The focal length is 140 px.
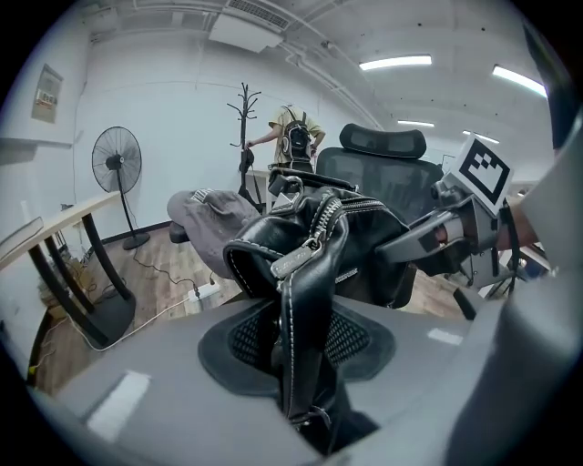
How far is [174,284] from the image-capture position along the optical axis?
81.5 centimetres

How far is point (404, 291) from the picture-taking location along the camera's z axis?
0.340 metres

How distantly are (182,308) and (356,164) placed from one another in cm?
123.9

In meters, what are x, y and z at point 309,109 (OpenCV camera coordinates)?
(0.347, -2.581, 2.345)

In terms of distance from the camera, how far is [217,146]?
5.489 feet

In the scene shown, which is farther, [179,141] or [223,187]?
[223,187]

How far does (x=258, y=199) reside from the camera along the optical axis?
5.466ft

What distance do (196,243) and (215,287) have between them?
32.34 inches

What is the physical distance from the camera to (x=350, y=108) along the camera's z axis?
3.008 m

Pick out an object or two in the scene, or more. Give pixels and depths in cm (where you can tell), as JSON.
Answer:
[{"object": "white wall", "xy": [181, 99]}, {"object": "coat stand", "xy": [243, 136], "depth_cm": 124.0}, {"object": "person", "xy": [281, 120], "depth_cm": 111.6}, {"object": "standing fan", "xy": [117, 162]}, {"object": "white power strip", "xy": [202, 294], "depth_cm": 76.4}]

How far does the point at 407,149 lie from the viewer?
15.42 inches

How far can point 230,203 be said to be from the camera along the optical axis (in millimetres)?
271

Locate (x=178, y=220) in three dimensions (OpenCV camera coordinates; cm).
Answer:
(-21.6, -1.9, 21.4)

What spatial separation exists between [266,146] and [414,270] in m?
2.463

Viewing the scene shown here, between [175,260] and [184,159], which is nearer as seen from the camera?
[175,260]

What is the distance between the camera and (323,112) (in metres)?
2.583

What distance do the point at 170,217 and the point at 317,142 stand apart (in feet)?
5.140

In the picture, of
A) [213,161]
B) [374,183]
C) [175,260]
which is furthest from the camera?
[213,161]
